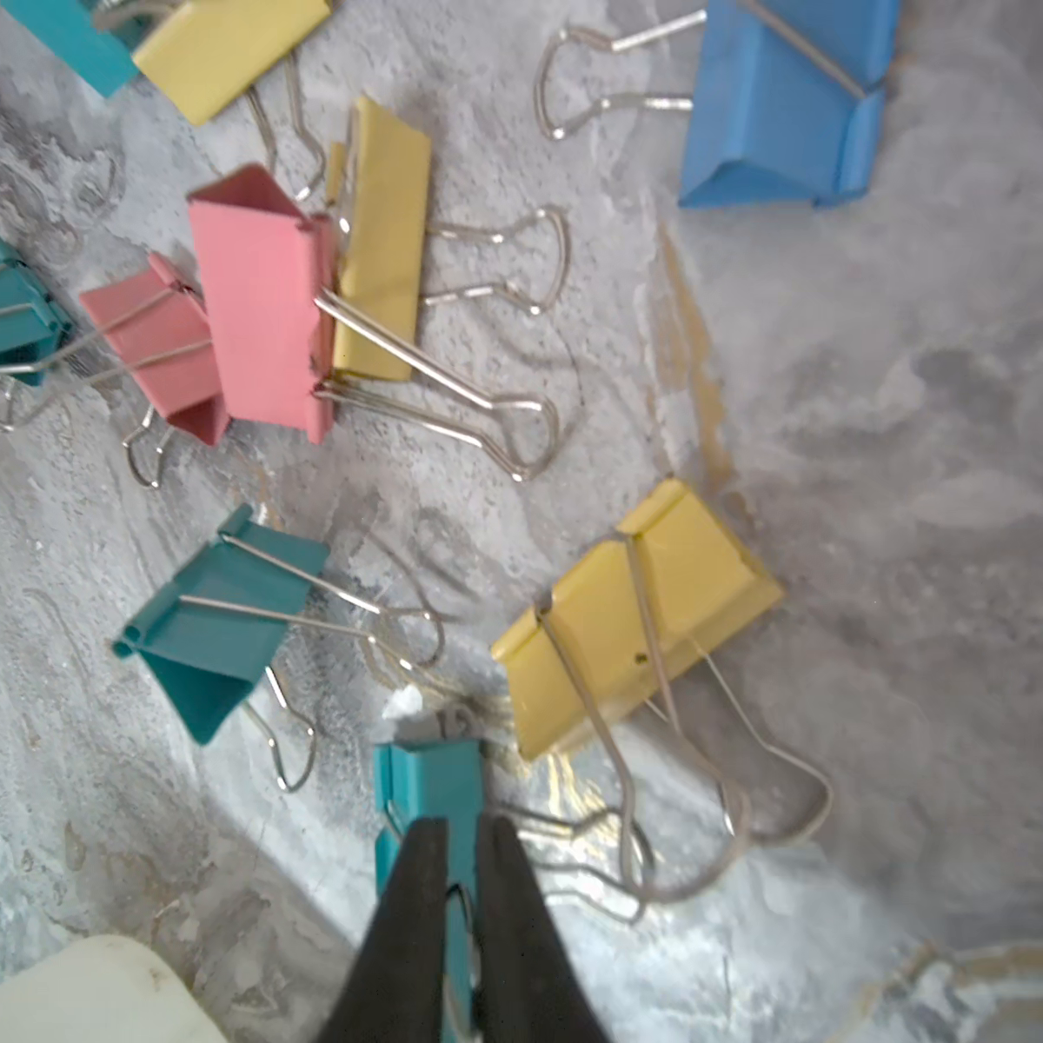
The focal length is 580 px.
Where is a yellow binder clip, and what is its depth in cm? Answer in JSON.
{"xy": [381, 164], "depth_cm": 12.3}
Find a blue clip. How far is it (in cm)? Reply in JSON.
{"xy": [4, 309], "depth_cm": 19.4}
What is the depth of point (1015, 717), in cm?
9.0
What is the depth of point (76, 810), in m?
0.209
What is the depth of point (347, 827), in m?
0.153
